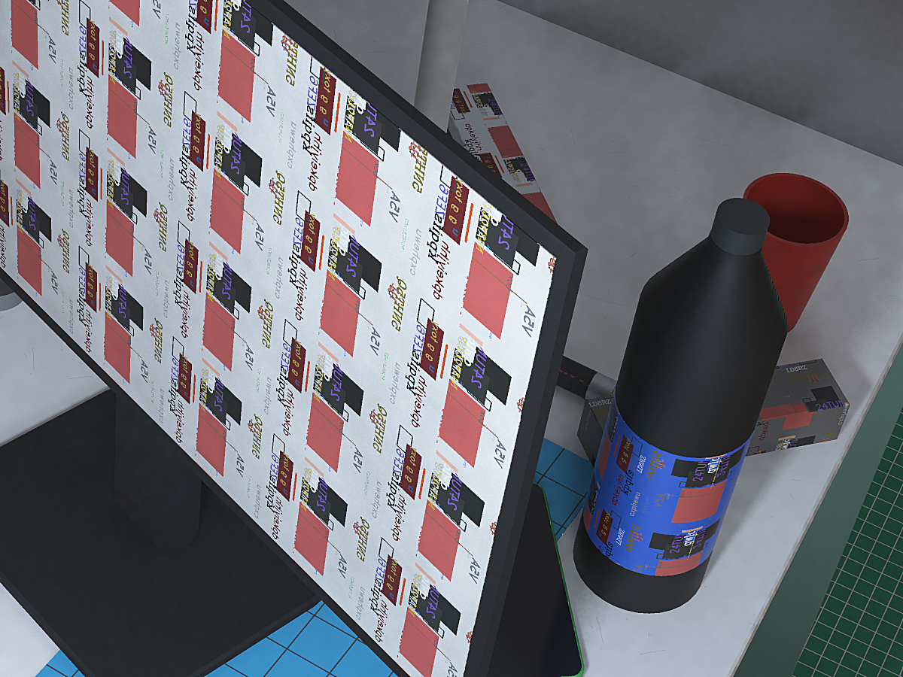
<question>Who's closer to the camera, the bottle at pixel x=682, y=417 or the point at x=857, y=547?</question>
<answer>The bottle at pixel x=682, y=417</answer>
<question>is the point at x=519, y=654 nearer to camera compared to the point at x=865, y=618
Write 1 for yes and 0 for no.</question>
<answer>1</answer>
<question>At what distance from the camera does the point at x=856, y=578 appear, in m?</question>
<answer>2.41 m</answer>
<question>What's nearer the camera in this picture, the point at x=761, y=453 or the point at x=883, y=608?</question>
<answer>The point at x=761, y=453</answer>
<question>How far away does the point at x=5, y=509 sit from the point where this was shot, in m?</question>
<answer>1.37 m</answer>
